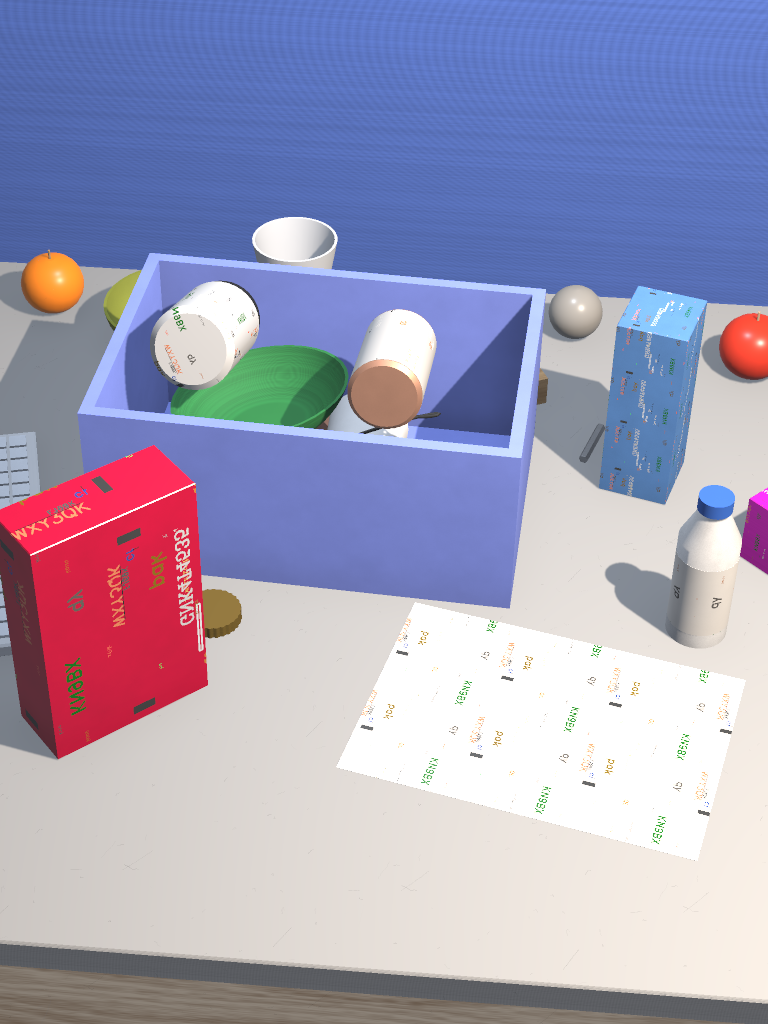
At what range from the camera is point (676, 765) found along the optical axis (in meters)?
1.559

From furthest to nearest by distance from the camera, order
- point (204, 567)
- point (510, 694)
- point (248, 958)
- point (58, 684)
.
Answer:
point (204, 567) > point (510, 694) > point (58, 684) > point (248, 958)

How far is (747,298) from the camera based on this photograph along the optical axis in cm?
240.1

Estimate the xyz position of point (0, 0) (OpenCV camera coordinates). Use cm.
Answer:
(-44.7, -59.6, 222.7)

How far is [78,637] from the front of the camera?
1491 mm

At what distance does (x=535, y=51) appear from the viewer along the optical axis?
7.257ft

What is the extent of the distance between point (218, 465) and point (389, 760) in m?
0.297

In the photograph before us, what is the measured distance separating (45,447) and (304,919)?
63.3cm

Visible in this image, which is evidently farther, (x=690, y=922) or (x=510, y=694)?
(x=510, y=694)

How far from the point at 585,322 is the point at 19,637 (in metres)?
0.754

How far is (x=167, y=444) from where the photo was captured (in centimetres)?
163.9

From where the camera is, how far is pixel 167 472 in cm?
149.0

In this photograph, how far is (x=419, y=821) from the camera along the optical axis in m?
1.509

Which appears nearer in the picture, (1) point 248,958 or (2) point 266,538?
(1) point 248,958

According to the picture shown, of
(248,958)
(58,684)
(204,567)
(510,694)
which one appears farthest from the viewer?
(204,567)

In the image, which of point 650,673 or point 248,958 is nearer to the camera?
point 248,958

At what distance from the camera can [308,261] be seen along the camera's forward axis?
1997 millimetres

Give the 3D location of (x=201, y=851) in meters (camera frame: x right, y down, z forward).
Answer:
(-0.141, 0.263, 1.482)

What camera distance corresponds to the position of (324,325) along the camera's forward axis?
1840mm

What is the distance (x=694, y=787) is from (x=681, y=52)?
1.001 metres

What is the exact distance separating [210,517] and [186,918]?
39.2cm

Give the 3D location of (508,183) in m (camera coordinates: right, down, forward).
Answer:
(0.151, -0.399, 2.325)

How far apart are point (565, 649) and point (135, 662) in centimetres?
37.6
